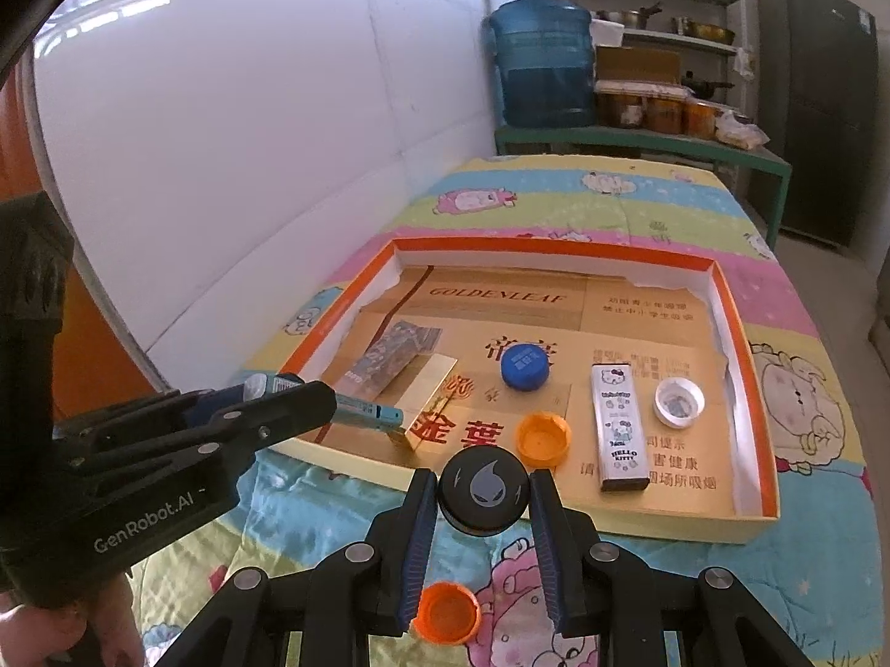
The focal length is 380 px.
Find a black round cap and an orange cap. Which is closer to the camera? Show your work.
Black round cap: pixel (484, 488), depth ≈ 11.5 cm
Orange cap: pixel (541, 433), depth ≈ 20.4 cm
Depths: 11.5 < 20.4
Answer: black round cap
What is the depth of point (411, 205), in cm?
50.9
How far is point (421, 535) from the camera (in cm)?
9.3
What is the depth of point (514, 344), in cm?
25.7
